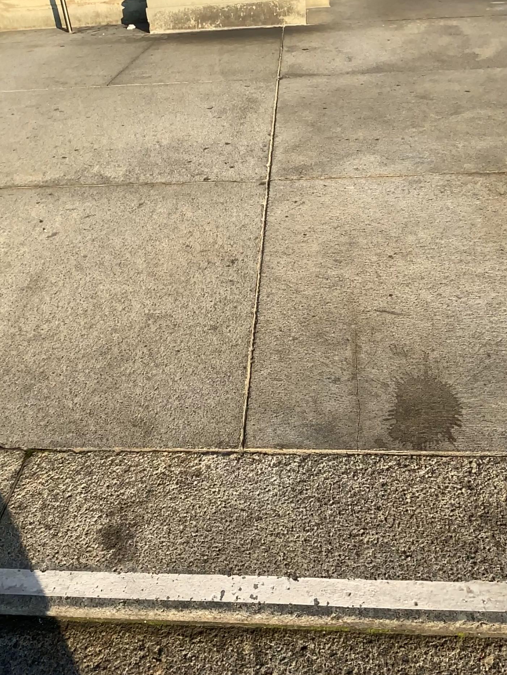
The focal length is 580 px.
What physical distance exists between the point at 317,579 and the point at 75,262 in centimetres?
132

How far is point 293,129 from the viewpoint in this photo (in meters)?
2.76

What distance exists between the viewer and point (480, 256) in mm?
1788

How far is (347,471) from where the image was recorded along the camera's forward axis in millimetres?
1191

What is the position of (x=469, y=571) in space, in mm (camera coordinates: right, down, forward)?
(380, 412, 1019)

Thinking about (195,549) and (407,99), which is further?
(407,99)

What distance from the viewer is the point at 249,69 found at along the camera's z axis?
3.69 metres

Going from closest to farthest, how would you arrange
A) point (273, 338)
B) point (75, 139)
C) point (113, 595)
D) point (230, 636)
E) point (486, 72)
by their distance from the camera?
1. point (113, 595)
2. point (230, 636)
3. point (273, 338)
4. point (75, 139)
5. point (486, 72)

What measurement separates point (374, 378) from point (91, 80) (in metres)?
3.22

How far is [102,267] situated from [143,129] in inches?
51.5

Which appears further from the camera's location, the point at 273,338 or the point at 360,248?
the point at 360,248

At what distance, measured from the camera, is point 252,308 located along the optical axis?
1.66 metres

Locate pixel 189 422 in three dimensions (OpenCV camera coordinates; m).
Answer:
(-0.15, 0.19, 1.32)

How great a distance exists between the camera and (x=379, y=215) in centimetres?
203

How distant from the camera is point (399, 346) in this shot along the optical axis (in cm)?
149

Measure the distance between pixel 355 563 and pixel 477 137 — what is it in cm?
214

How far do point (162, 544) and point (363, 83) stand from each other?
297 cm

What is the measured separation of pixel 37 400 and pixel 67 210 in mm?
1052

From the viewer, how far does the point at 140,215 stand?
2.14 m

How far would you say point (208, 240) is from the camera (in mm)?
1969

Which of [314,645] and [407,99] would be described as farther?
[407,99]

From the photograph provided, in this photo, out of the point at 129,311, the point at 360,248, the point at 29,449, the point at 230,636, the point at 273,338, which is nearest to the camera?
the point at 230,636

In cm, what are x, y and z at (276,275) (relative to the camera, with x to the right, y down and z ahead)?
(7, -19, 178)
